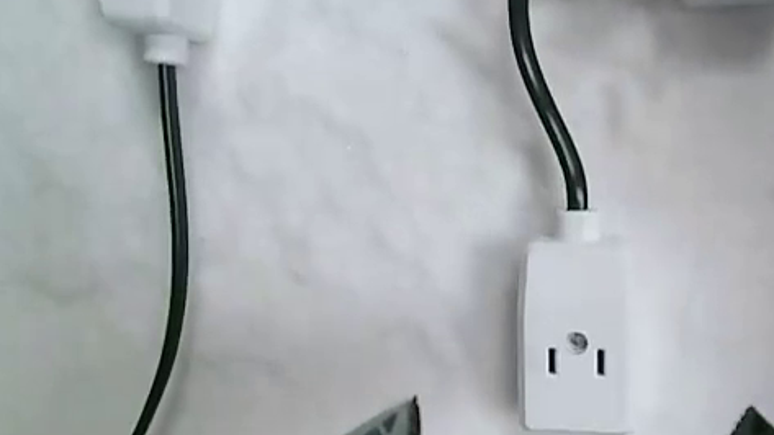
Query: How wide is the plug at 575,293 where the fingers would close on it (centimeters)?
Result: 2.6cm wide.
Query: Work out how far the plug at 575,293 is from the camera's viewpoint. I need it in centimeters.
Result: Estimated at 18.1cm.
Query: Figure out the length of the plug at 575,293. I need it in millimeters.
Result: Around 54mm long.
